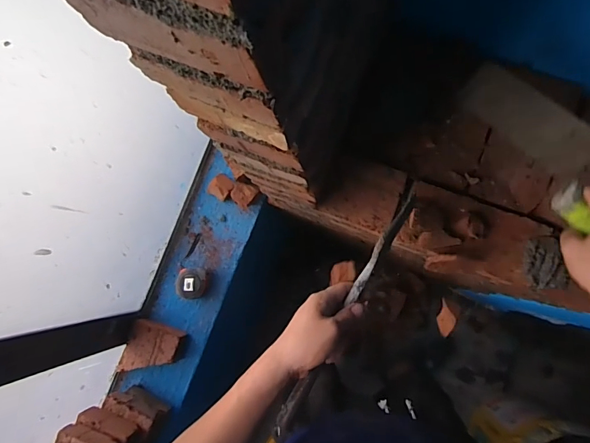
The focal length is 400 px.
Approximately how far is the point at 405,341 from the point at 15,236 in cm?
121.1

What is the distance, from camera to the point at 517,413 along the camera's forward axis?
127.9 centimetres

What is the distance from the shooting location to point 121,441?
0.682 metres

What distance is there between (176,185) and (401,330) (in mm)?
944

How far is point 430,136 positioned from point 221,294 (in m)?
0.520

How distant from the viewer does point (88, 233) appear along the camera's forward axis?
1.938 ft

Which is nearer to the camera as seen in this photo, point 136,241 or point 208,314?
point 136,241

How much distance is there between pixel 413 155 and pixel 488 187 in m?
0.128

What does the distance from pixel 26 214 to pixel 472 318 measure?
49.88 inches

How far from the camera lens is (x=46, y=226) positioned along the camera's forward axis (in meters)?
0.507

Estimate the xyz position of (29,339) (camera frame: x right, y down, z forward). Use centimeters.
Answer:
(-36.5, 16.2, 54.6)

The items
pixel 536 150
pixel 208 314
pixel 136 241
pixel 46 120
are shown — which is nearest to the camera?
pixel 46 120

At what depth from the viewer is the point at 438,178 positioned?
2.171 ft

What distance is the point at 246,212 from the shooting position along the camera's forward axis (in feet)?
2.829

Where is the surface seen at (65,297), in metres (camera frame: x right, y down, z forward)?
(-0.341, 0.113, 0.589)

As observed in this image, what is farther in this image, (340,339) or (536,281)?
(340,339)

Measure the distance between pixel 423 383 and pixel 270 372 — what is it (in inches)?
24.29

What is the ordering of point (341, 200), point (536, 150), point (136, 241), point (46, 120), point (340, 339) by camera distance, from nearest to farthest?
point (46, 120) < point (536, 150) < point (341, 200) < point (136, 241) < point (340, 339)

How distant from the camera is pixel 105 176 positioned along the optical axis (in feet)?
1.904

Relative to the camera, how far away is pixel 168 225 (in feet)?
2.708

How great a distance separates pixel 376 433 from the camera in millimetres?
430

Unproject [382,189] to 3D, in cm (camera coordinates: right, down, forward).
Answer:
(14.0, -5.0, 63.8)

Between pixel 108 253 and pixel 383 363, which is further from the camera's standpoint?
pixel 383 363
